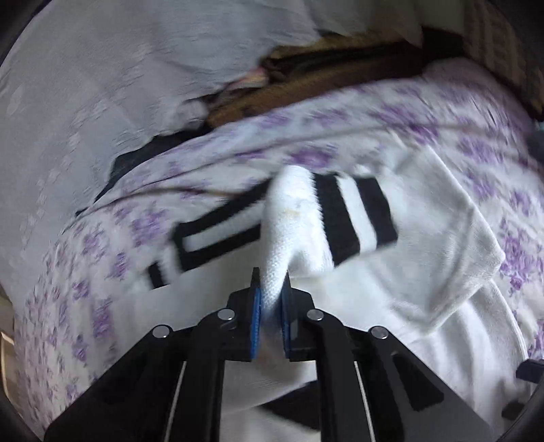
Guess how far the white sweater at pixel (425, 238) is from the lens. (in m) 0.133 meters.
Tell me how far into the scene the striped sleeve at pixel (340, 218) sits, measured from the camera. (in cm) 13.1 centimeters.
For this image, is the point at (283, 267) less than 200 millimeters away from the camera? Yes.
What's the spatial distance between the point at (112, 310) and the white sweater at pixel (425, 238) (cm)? 33.5 centimeters.
